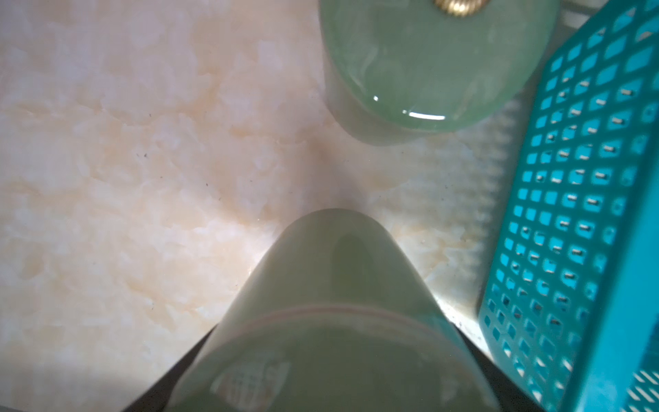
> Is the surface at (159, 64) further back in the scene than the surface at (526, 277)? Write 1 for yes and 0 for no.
1
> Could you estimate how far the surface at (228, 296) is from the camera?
From the lens, the surface at (228, 296) is about 7.1 inches away.
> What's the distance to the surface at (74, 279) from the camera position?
Looking through the camera, the surface at (74, 279) is about 7.0 inches away.
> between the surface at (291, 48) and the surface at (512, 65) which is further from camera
Ranking the surface at (291, 48) and the surface at (512, 65) by depth, the farther comes out as the surface at (291, 48).
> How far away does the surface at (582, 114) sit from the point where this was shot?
The depth of the surface at (582, 114) is 4.4 inches.
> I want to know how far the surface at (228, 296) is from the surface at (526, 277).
From the surface at (228, 296) to the surface at (526, 277) it is 7.8 inches.
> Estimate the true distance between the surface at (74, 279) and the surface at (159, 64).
Going straight from the surface at (74, 279) to the surface at (159, 64) covers 6.5 inches.
